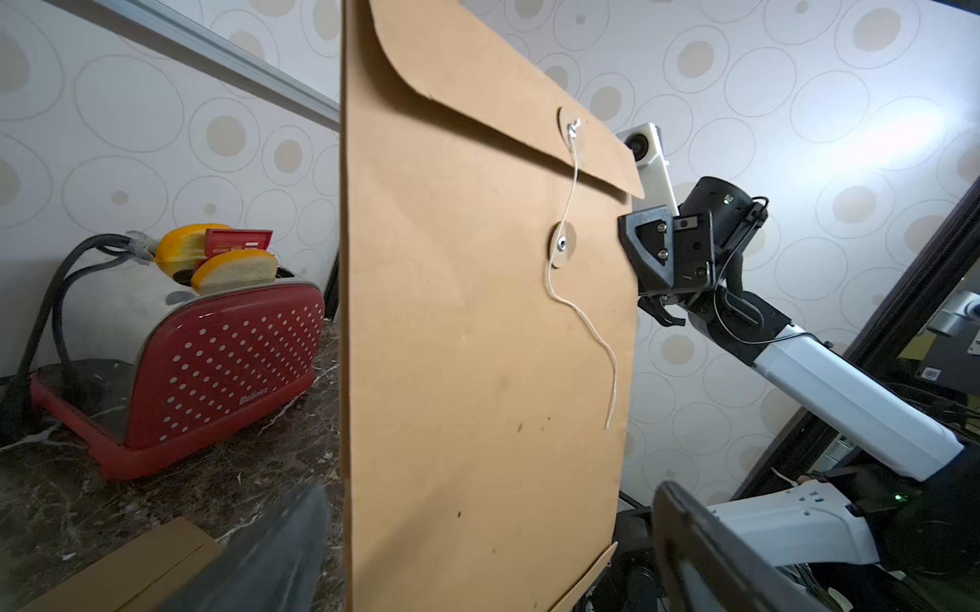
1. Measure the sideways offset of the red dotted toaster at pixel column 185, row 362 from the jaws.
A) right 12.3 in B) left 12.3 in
B)
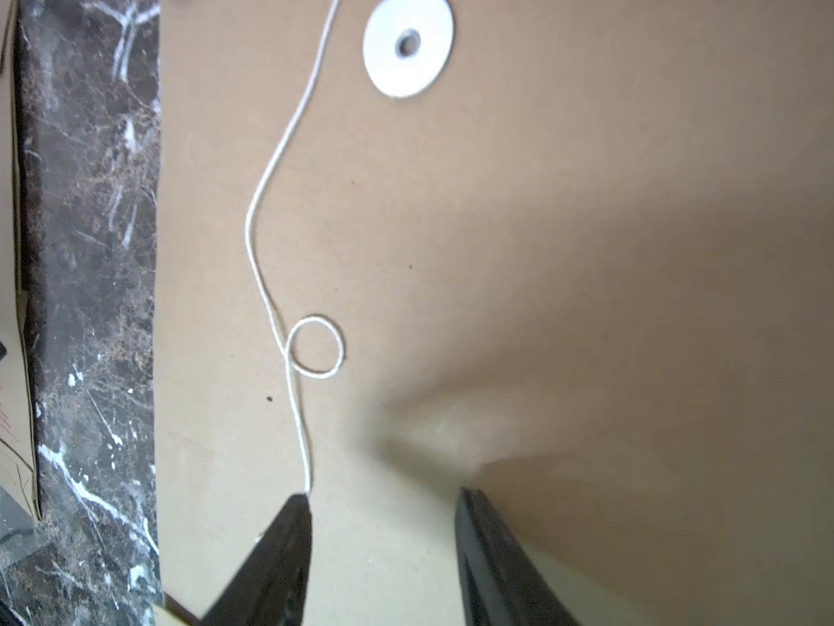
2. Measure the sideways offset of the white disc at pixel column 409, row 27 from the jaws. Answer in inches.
Right 0.2 in.
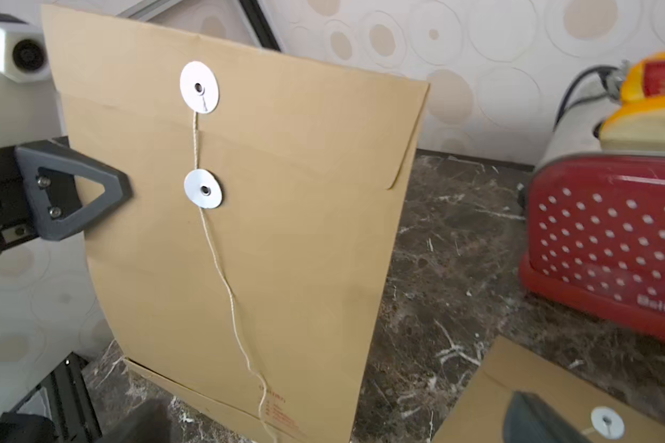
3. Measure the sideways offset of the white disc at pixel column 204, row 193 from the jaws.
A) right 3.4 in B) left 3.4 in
B)
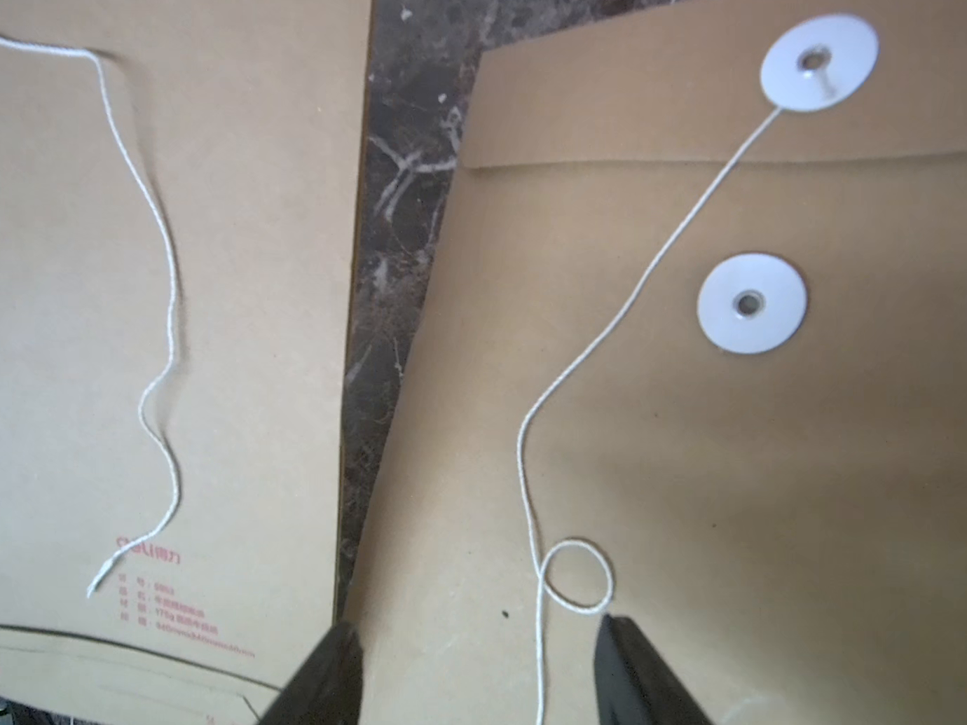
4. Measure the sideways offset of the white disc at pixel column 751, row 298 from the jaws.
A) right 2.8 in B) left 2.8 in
A)
